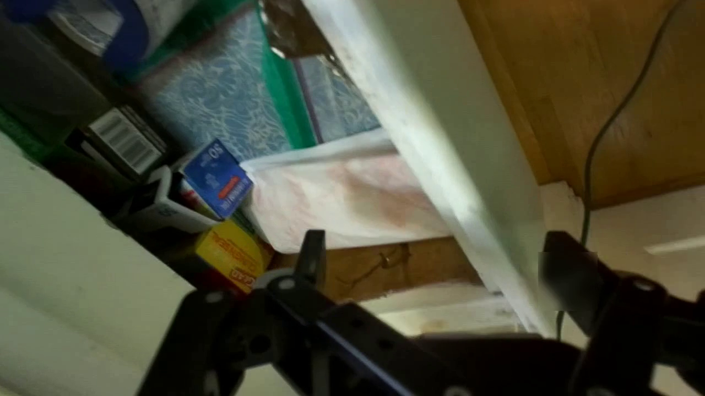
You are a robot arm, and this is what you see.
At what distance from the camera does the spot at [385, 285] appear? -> 8.9 inches
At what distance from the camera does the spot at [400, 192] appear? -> 8.8 inches
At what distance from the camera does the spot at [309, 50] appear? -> 6.4 inches
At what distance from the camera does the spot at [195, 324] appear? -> 3.8 inches
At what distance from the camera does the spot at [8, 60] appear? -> 10.1 inches
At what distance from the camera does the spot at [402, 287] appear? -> 8.6 inches
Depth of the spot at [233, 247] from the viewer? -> 11.2 inches
